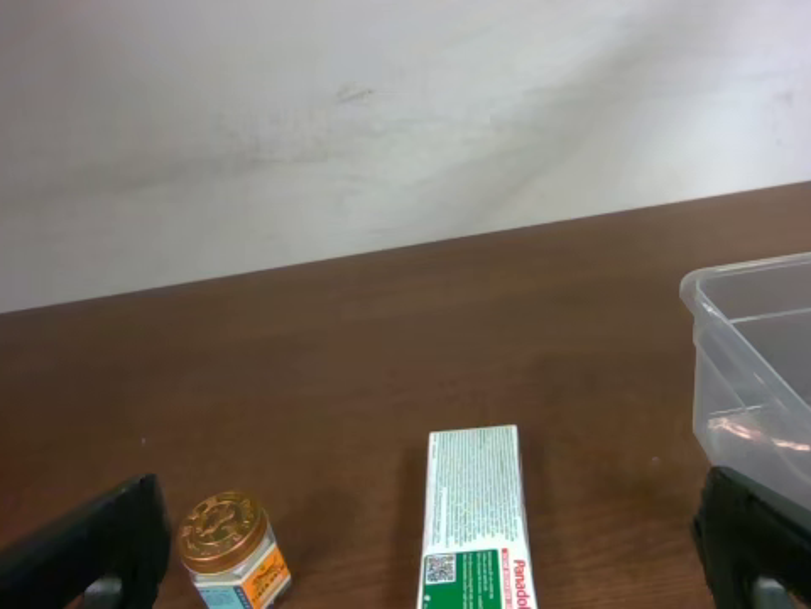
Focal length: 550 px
From the jaws, how far left or right is the small gold-lidded jar at <230, 555> in mm? Roughly is fine. Answer in JSON. Positive means right.
Answer: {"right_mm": -90}
From the jaws, how far left or right is the green-and-white box at <475, 548> in mm? Roughly is fine. Answer in JSON. Use signs: + is right.
Answer: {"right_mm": 18}
how much further does the gripper need to advance to be level with the green-and-white box at <475, 548>
Give it in mm. Roughly is fine. Answer in JSON.
Answer: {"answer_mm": 103}
How far forward must the end effector still travel before its fingertips draw level with the small gold-lidded jar at <230, 555> in mm? Roughly is fine. Answer in JSON.
Answer: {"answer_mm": 95}
